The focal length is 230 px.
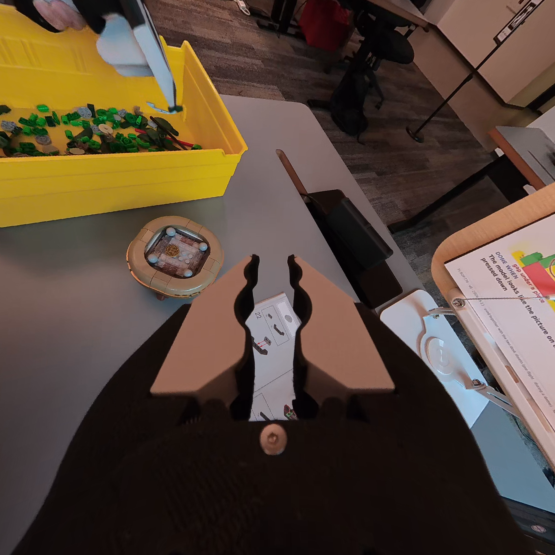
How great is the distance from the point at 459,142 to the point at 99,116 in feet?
13.428

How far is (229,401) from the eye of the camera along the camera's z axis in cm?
7.4

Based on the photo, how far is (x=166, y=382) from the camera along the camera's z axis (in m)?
0.066

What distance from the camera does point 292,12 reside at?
2200 millimetres

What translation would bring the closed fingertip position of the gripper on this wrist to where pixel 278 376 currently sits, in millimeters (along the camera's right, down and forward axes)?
(3, 141, 148)

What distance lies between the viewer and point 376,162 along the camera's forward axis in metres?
2.048

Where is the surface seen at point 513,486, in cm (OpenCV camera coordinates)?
(37.7, 33.3, 37.1)

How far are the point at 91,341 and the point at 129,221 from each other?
6.16 inches

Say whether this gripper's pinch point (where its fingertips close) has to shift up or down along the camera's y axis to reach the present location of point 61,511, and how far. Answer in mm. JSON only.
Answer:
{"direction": "down", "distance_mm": 57}

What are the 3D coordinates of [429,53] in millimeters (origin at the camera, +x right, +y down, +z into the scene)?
(2611, -3833, 3987)

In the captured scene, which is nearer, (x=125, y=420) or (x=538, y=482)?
(x=125, y=420)

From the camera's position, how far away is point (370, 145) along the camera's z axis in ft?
6.956

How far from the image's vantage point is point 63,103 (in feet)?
1.086

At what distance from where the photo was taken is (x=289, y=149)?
19.67 inches

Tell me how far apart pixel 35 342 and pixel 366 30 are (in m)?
3.101

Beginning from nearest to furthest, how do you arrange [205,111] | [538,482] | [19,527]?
[19,527] → [205,111] → [538,482]

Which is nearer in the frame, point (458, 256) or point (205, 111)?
point (458, 256)

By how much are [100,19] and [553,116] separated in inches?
179.93

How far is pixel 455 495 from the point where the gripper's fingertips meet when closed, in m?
0.127

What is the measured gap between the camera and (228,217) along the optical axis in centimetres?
37.3

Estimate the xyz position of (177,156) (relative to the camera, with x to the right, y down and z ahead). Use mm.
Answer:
(-113, -136, 261)

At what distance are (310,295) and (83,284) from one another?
0.285 m

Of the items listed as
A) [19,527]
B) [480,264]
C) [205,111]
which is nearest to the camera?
[19,527]

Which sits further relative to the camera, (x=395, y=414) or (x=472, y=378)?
(x=472, y=378)

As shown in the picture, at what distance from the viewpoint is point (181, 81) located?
0.377 metres

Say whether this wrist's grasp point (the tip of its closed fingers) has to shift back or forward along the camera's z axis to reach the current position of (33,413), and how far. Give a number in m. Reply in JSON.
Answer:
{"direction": "forward", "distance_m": 0.057}

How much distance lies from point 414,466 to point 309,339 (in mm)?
40
